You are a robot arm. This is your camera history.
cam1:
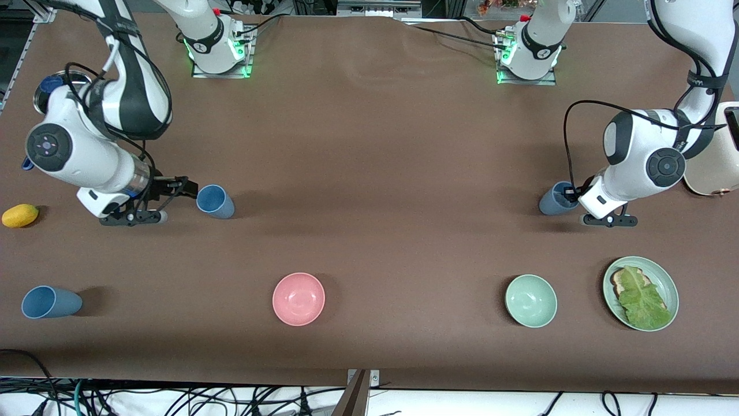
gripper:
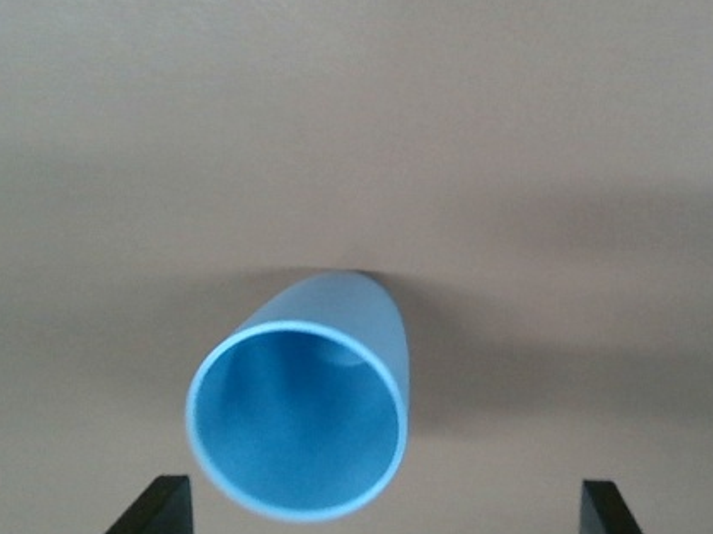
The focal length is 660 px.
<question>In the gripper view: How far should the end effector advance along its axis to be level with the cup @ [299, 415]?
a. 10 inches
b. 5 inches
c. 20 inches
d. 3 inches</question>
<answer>b</answer>
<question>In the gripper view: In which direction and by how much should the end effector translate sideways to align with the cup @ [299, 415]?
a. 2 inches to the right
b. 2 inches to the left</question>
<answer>b</answer>
